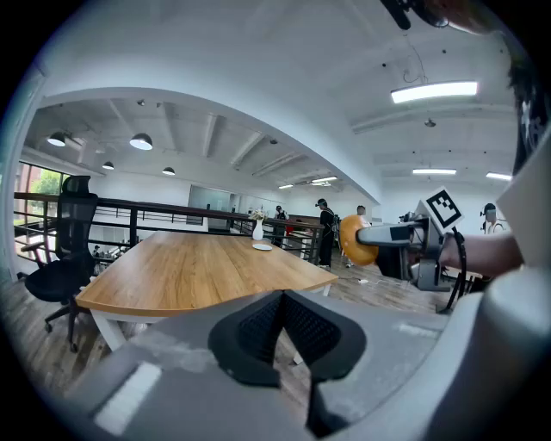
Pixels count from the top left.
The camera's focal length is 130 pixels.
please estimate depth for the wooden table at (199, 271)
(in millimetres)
485 millimetres
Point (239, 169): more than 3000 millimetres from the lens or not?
yes
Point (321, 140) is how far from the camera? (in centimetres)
228.9 centimetres
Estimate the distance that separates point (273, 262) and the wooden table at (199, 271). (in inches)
17.1 inches
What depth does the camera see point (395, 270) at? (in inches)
7.6 inches
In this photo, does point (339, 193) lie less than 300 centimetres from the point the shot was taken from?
no
